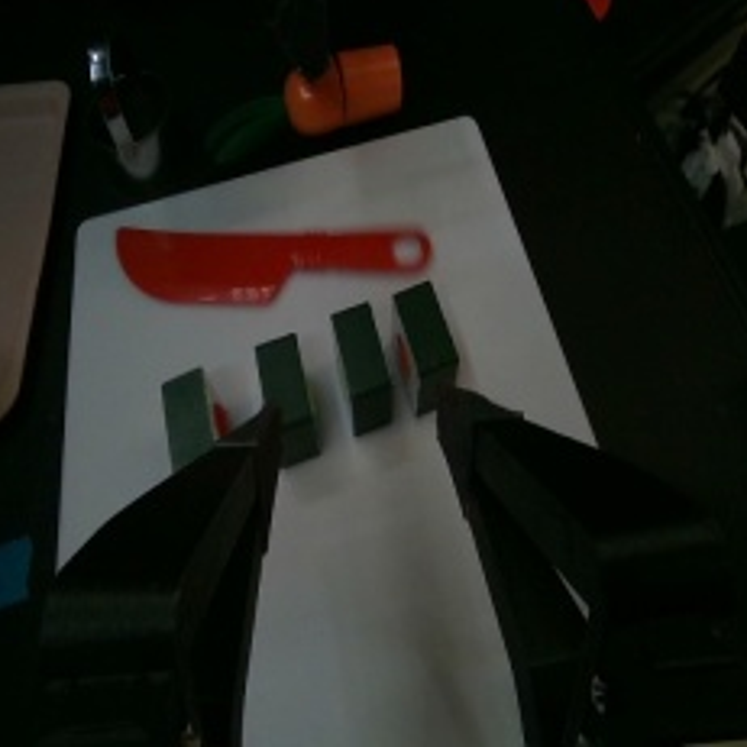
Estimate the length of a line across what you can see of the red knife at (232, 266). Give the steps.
Physical size ~ 18.8 cm
Opposite edges: (124, 266), (428, 266)
Apparent size = 428 - 124 = 304 px
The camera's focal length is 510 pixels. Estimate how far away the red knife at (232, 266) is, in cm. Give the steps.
Distance from the camera = focal length * physical size / apparent size = 510 * 18.8 / 304 = 31.5 cm
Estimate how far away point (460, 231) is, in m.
0.315
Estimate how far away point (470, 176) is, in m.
0.330
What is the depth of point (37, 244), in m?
0.329
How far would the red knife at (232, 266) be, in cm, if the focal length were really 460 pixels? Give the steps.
Distance from the camera = focal length * physical size / apparent size = 460 * 18.8 / 304 = 28.4 cm
